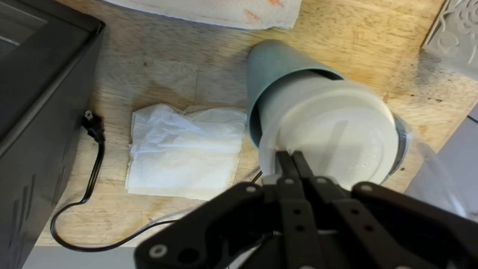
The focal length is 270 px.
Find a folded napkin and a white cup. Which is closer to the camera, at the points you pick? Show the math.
Folded napkin: pixel (183, 149), depth ≈ 37.0 cm
White cup: pixel (336, 138), depth ≈ 16.5 cm
Compare the depths: 16.5 < 37.0
Answer: white cup
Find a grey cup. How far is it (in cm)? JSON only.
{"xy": [278, 61], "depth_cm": 21.9}
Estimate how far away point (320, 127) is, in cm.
16.0
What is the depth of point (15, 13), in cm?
20.6
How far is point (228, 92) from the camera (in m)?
0.337
